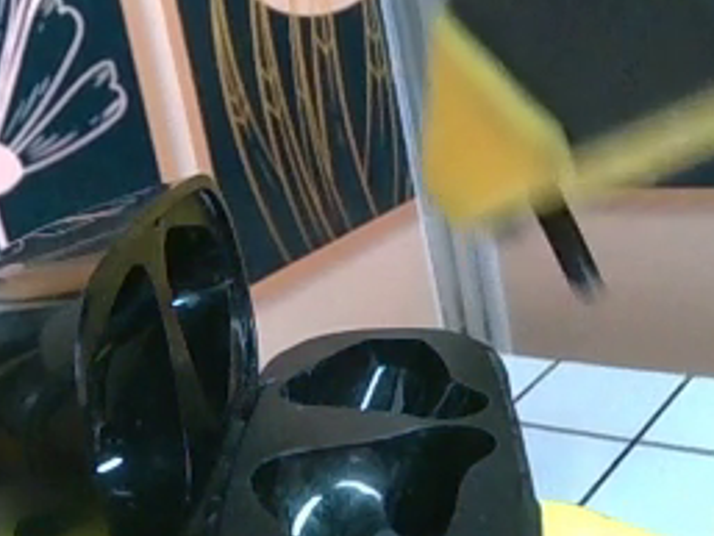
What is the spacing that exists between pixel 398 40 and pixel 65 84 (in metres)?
0.317

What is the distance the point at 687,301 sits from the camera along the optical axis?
0.818 m

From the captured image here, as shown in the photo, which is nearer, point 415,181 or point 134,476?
point 134,476

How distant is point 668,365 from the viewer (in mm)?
844

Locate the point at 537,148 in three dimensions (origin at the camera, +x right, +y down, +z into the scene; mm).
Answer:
(28, -19, 171)

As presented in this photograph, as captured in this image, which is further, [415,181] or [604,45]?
[415,181]

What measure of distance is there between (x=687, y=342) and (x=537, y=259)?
0.134m

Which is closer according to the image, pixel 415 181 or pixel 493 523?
pixel 493 523

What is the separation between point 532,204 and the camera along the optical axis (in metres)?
0.183

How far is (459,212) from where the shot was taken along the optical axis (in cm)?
19.7

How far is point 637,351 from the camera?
0.857m

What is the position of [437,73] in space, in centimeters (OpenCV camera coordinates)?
(1.4, -3.3, 18.2)

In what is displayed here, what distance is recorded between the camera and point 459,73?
0.178m

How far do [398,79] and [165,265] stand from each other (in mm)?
797

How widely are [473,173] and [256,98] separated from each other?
1.875ft

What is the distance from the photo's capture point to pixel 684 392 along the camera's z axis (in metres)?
0.729

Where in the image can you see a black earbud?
[570,240]

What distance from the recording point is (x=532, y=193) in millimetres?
179
